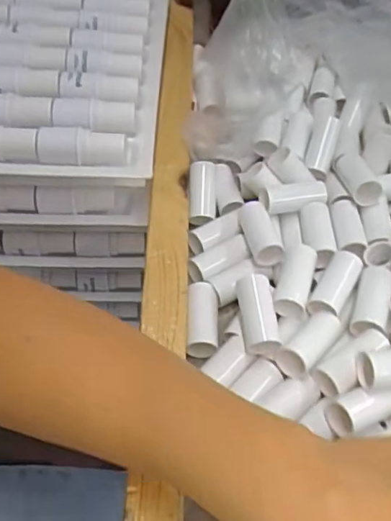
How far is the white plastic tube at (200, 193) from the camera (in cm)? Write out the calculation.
Edges: (201, 161), (203, 224)
Actual span ~ 4.8 cm
Apparent span = sqrt((203 - 201)**2 + (224 - 161)**2) = 63 px
Focal length ~ 520 px
Depth = focal length * actual span / apparent span = 520 * 4.8 / 63 = 39.6 cm
